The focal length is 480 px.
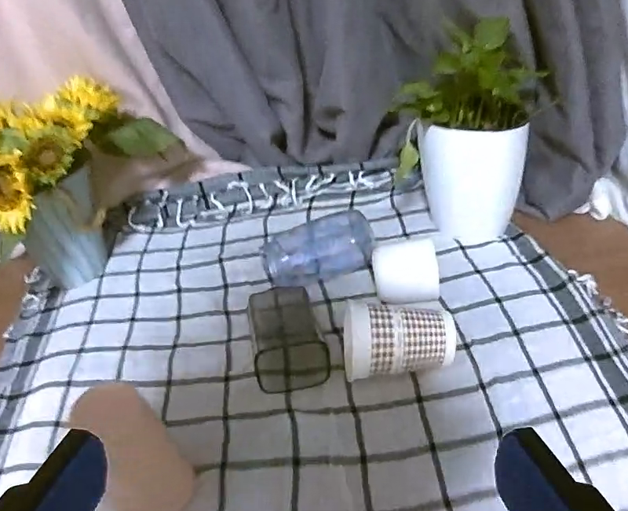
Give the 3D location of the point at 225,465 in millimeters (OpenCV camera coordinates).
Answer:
(-72, 170, 363)

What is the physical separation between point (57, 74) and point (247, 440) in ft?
1.856

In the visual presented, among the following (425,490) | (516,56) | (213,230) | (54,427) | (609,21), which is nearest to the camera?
(425,490)

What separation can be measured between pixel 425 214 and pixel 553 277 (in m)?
0.212

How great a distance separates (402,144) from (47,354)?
1.873 ft

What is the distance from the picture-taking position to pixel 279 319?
435mm

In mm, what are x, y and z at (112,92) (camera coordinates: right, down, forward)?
(-258, -216, 566)

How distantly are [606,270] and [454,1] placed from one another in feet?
1.264

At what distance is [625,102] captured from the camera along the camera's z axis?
539mm

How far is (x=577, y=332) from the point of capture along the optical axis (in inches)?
17.01

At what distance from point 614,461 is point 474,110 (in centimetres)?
39.7

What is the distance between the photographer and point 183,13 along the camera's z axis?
22.00 inches

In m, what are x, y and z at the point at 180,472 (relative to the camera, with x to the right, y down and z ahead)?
(-0.101, 0.163, 0.330)

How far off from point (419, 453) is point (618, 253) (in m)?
0.402

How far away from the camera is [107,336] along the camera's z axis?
518 mm

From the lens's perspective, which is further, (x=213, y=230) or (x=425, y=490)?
(x=213, y=230)

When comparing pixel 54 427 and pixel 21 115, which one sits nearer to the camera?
pixel 54 427

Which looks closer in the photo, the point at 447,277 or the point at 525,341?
the point at 525,341

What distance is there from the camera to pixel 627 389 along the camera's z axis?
0.363 meters

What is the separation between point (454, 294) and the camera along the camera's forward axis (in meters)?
0.509

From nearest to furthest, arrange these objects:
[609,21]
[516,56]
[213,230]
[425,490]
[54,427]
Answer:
[425,490]
[54,427]
[609,21]
[516,56]
[213,230]

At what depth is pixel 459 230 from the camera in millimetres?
590

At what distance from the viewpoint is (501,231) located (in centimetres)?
58.8
